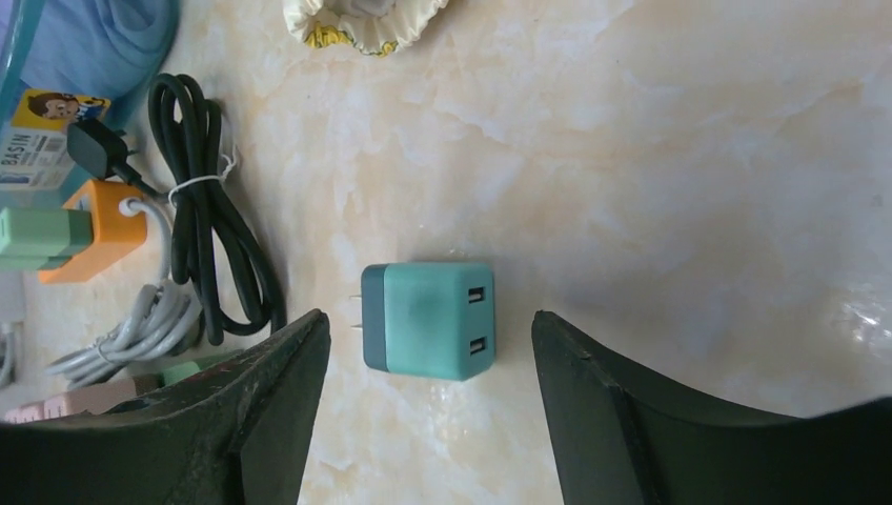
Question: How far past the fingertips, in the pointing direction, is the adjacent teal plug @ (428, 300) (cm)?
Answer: 1.0 cm

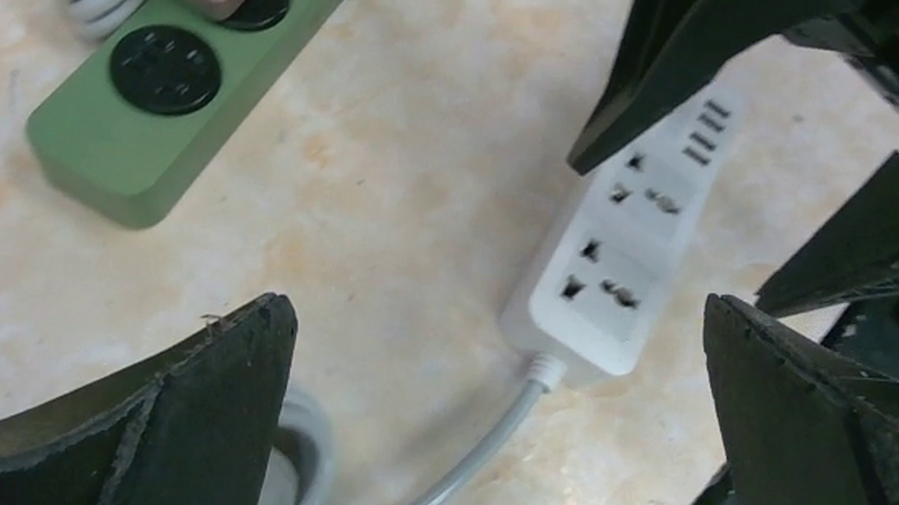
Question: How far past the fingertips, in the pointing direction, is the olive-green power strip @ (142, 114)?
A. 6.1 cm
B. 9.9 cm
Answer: B.

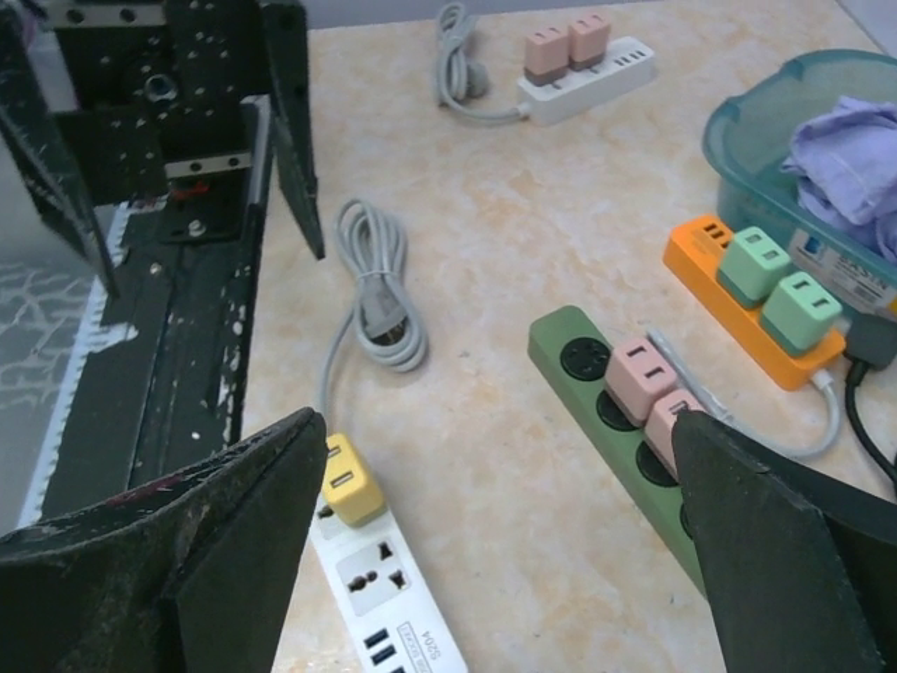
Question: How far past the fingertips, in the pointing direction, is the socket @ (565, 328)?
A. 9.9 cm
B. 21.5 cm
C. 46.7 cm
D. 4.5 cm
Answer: B.

